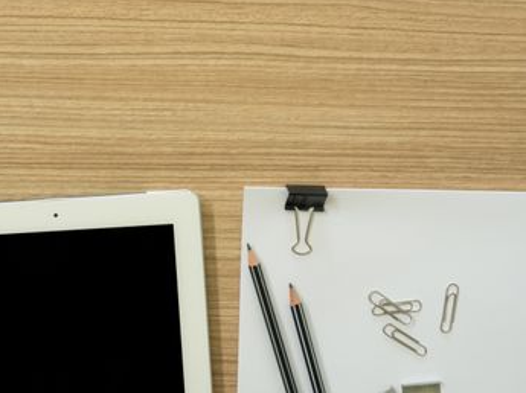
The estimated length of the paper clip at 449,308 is 1.2 inches.
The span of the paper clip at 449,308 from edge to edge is 0.3 inches.
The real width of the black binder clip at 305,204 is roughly 1.0 inches.
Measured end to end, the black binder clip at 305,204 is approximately 1.7 inches.
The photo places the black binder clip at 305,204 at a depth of 29.1 inches.
